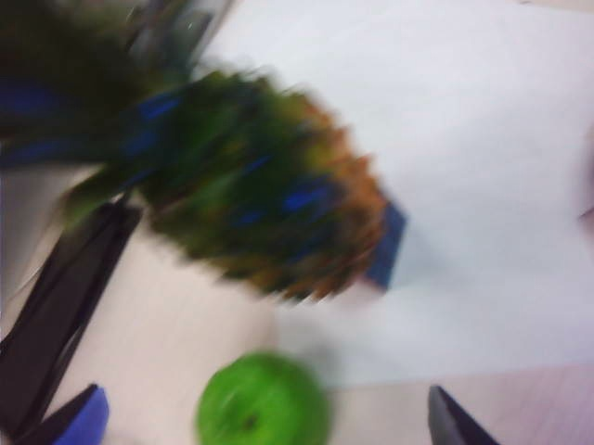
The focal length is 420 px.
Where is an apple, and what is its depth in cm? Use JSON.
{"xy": [264, 402], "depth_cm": 23.4}
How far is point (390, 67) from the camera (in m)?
0.35
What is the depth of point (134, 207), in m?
0.44
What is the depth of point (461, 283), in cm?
26.8
